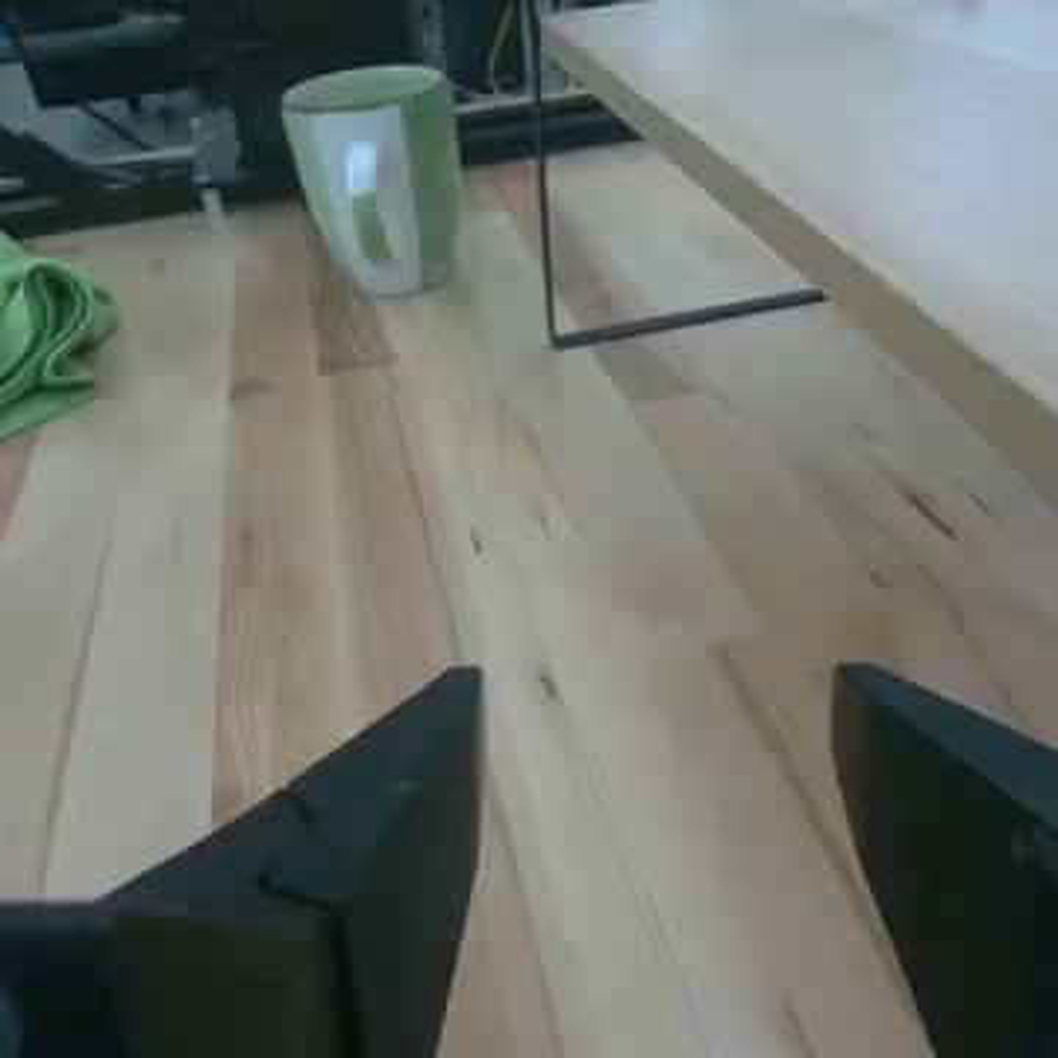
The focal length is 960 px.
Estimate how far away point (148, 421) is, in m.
0.450
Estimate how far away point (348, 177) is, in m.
0.466
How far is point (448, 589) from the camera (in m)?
0.341
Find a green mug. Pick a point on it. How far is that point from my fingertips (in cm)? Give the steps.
Where the fingertips would meet: at (658, 699), depth ≈ 10.9 cm
Green mug: at (371, 177), depth ≈ 46.5 cm
Ahead = object depth - fingertip depth = 46.5 - 10.9 = 35.6 cm
Right of the fingertips ≈ -10.6 cm
Down from the fingertips ≈ -19.4 cm
Straight-line distance = sqrt(ahead^2 + right^2 + down^2) = sqrt(35.6^2 + (-10.6)^2 + (-19.4)^2) = 41.9 cm
